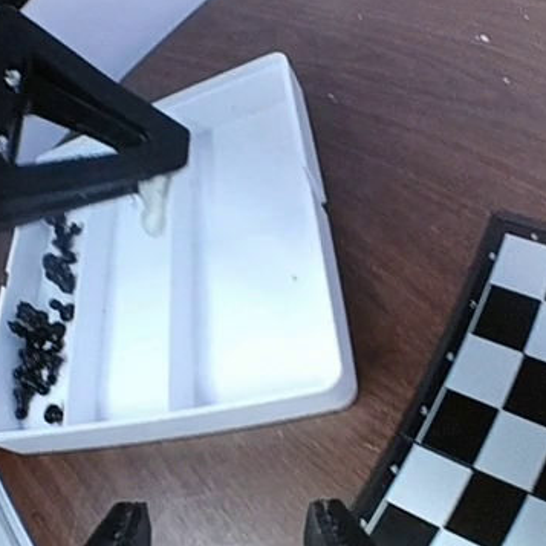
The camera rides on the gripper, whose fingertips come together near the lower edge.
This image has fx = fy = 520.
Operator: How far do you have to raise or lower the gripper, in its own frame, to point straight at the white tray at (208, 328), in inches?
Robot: Down by 3.9 in.
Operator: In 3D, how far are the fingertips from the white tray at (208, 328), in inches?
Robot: 9.9 in.
